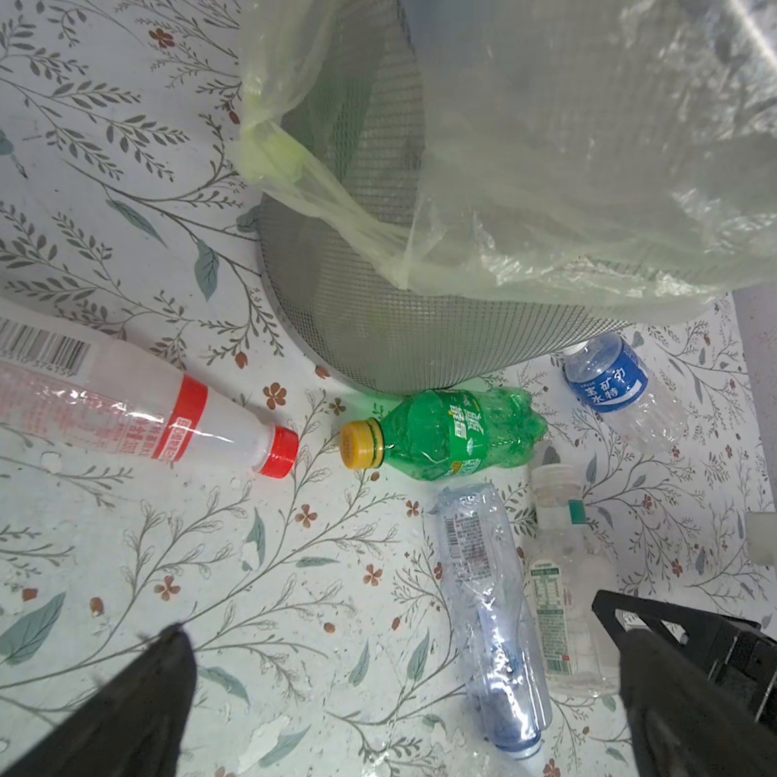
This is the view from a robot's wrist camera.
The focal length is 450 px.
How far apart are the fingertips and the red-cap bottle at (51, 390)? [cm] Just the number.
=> 20
